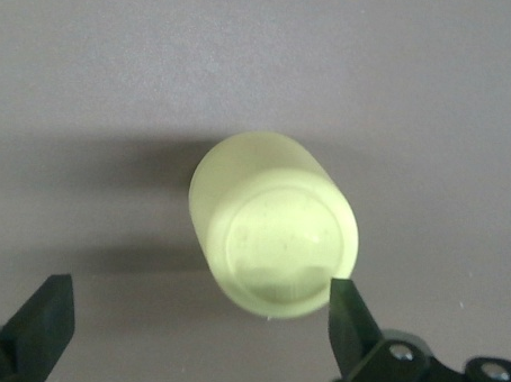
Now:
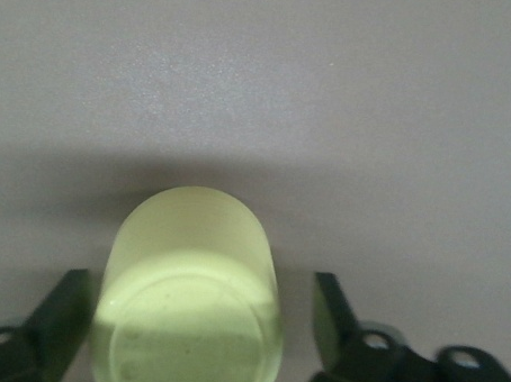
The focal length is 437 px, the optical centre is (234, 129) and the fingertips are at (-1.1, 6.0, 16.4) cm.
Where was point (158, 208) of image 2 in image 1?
[234, 147]
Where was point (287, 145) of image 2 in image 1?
[329, 87]
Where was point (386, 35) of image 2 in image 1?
out of view
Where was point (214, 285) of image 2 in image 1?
[301, 192]
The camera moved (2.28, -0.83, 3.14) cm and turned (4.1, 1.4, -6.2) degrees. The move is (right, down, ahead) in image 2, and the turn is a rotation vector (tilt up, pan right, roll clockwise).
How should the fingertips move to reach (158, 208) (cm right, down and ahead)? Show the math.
Same point in image 1: (234, 147)
Lens distortion: small
With the camera's turn undone = (234, 147) rotated by (-4.1, -1.4, 6.2) degrees = (220, 178)
Shift in x = 220 - 158 = 62 px
Pixels from centre = 220 - 234 = -14 px
Depth = (focal length * move right - pixels from centre * move ahead) / shift = (437 * 2.28 - (-14) * 3.14) / 62 = (996.36 - (-43.96)) / 62 = 1040.32 / 62 = 16.8 cm
Right of the camera = (x - centre x) * depth / focal length = (158 - 234) * 16.8 / 437 = -2.9 cm
Down from the camera = (y - centre y) * depth / focal length = (208 - 129) * 16.8 / 437 = 3.0 cm
From the fingertips = (right, down, depth) - fingertips = (-2.9, 3.0, 16.8) - (-1.1, 6.0, 16.4) = (-1.8, -3.0, 0.4) cm
If I closed now, would that point be between the fingertips? no
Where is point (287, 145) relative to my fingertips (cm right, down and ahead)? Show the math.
Same point in image 1: (329, 87)
Lens distortion: small
With the camera's turn undone = (329, 87) rotated by (-4.1, -1.4, 6.2) degrees = (320, 128)
Shift in x = 320 - 287 = 33 px
Pixels from centre = 320 - 234 = 86 px
Depth = (focal length * move right - pixels from centre * move ahead) / shift = (437 * 2.28 - 86 * 3.14) / 33 = (996.36 - 270.04) / 33 = 726.32 / 33 = 22.0 cm
Right of the camera = (x - centre x) * depth / focal length = (287 - 234) * 22.0 / 437 = 2.7 cm
Down from the camera = (y - centre y) * depth / focal length = (145 - 129) * 22.0 / 437 = 0.8 cm
From the fingertips = (right, down, depth) - fingertips = (2.7, 0.8, 22.0) - (-1.1, 6.0, 16.4) = (3.8, -5.2, 5.6) cm
If I closed now, would that point be between the fingertips? no
